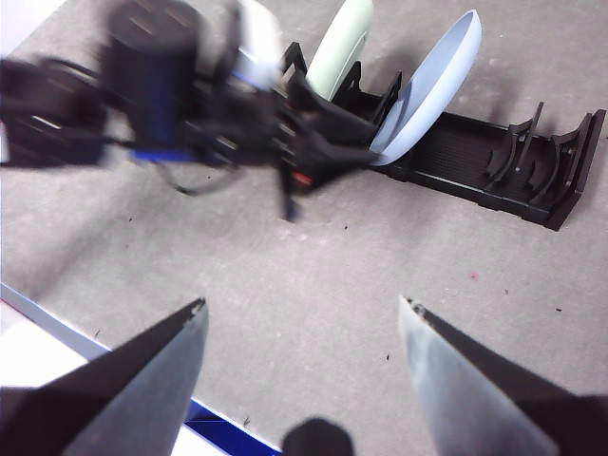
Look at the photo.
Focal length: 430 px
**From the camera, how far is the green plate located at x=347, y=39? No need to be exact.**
45 centimetres.

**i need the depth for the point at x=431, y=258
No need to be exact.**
Close to 50 centimetres.

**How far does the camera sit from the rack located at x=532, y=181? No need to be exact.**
The camera is 51 centimetres from the rack located at x=532, y=181.

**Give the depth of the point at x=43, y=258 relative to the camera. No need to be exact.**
58 centimetres or so.

